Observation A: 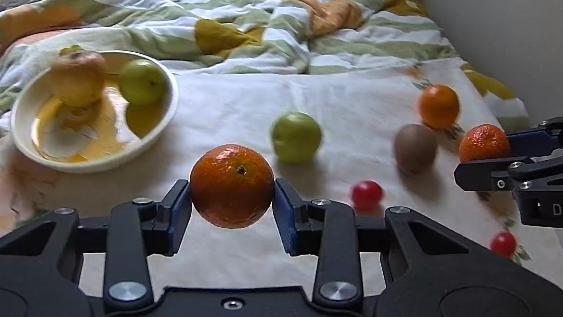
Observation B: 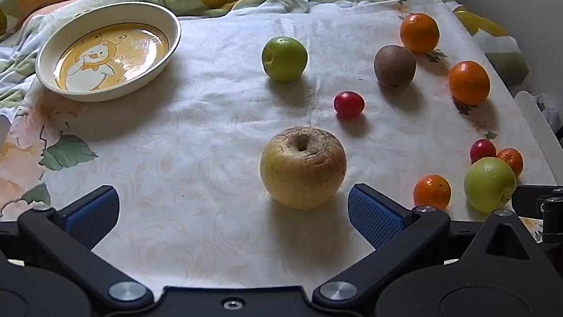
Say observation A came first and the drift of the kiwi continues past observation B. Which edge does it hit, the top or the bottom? the top
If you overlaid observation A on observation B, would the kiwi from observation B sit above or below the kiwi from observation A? above
